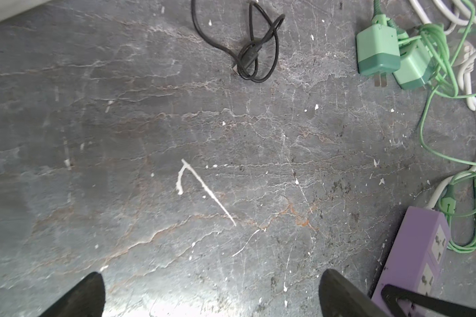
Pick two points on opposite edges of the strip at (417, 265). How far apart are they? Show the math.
Real size ≈ 5.9 cm
Edge pixels: (389, 254), (439, 274)
Apparent size = √((439 - 389)² + (274 - 254)²) = 54 px
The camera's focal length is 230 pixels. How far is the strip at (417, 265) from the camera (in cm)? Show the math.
Depth = focal length × real size / apparent size = 230 × 5.9 / 54 = 25.1 cm
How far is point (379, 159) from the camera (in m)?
0.28
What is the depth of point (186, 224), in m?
0.17
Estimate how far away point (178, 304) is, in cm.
16.9
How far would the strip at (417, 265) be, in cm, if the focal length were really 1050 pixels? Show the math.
Depth = focal length × real size / apparent size = 1050 × 5.9 / 54 = 114.7 cm
